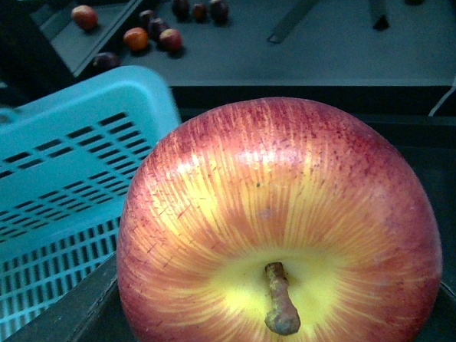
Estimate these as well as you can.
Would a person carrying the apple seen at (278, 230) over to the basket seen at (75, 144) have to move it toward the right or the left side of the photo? left
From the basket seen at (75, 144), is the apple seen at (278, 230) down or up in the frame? down
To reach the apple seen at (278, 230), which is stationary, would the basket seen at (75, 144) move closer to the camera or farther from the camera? closer
